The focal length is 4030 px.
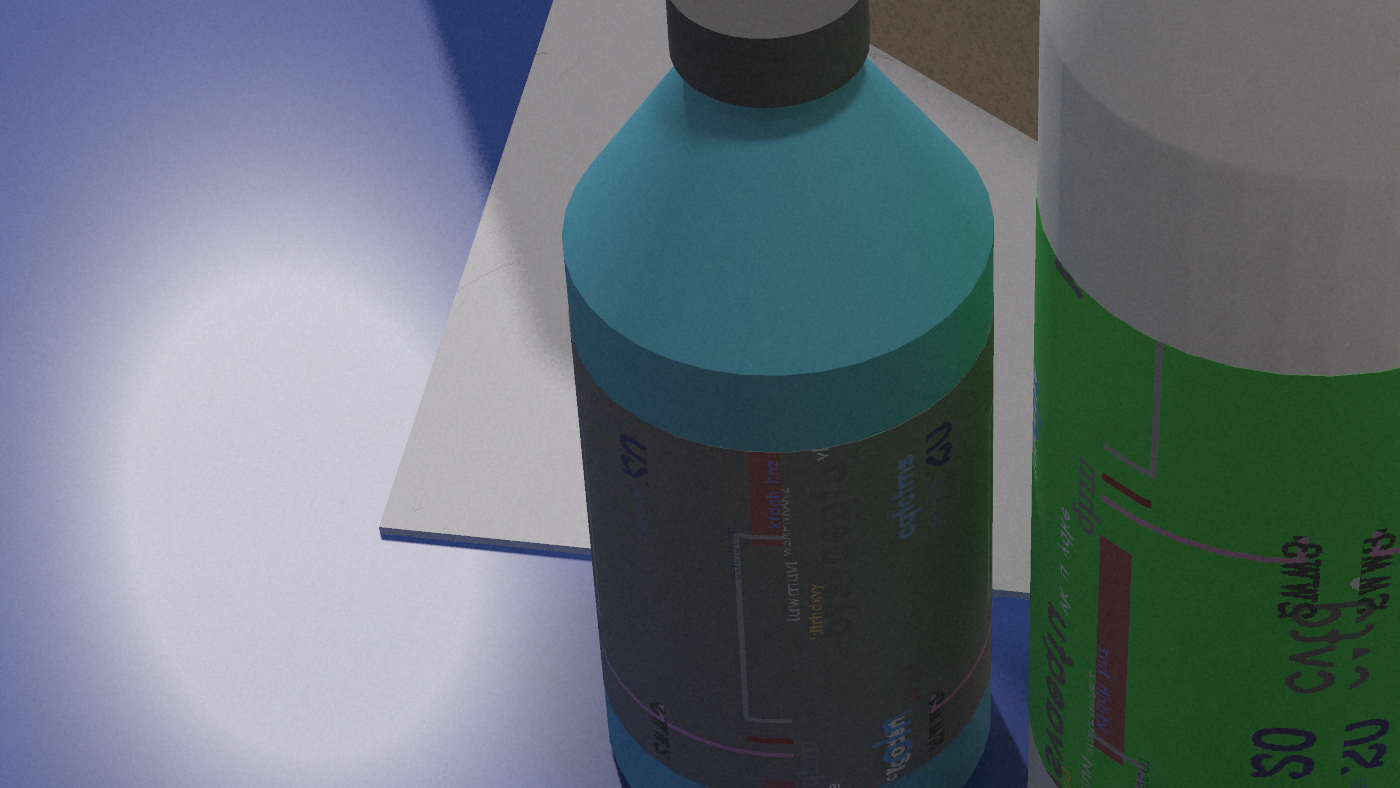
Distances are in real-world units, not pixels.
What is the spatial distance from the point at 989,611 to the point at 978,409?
5.4 cm

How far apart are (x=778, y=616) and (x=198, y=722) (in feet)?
0.414

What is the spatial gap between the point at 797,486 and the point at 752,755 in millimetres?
64

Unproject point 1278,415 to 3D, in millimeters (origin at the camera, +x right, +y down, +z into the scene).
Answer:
(79, 3, 551)

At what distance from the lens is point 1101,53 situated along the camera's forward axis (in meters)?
0.532

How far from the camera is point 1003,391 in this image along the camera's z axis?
758mm

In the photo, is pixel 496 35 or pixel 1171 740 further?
pixel 496 35

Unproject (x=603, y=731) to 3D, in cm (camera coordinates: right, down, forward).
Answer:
(-1.7, 5.9, 70.4)

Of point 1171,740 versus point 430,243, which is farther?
point 430,243

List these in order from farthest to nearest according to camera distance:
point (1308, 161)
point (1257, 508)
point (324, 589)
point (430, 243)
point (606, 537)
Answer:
point (430, 243), point (324, 589), point (606, 537), point (1257, 508), point (1308, 161)

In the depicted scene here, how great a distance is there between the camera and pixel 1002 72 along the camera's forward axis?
2.644ft

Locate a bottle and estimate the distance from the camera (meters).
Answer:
(786, 414), 0.607 meters

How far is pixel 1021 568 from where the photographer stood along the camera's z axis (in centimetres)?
72.5

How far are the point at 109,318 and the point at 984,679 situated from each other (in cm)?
20.5

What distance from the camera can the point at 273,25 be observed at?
85.1cm

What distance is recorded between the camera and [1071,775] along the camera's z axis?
63.1 centimetres

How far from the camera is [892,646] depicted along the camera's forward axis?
2.127 feet

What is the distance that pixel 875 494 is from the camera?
62.3cm
